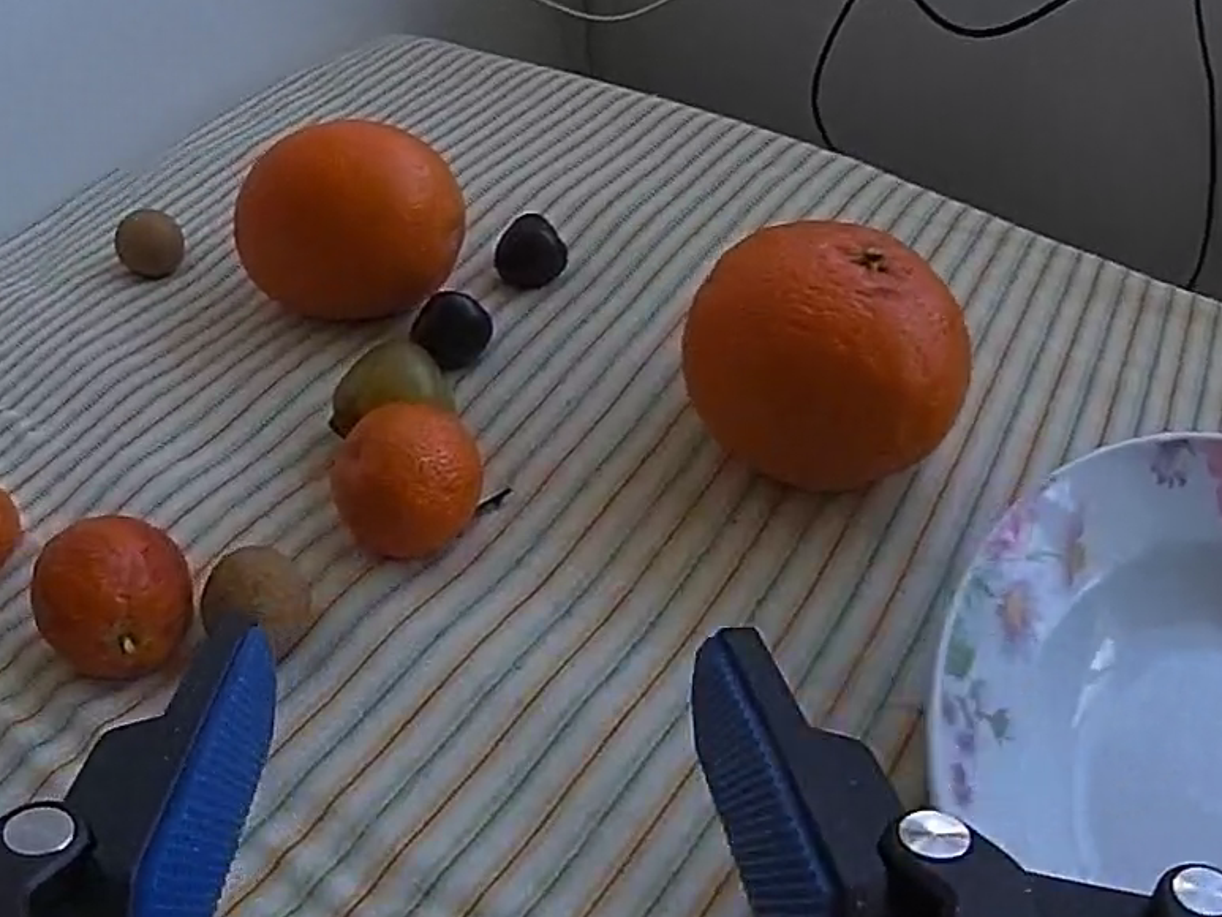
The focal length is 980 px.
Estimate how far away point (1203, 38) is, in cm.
36.0
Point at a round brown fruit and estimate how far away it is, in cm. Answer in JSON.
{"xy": [261, 587], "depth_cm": 21.4}
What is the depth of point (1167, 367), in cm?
25.6
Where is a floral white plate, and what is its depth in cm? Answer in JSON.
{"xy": [1200, 652], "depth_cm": 17.9}
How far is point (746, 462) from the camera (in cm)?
23.6
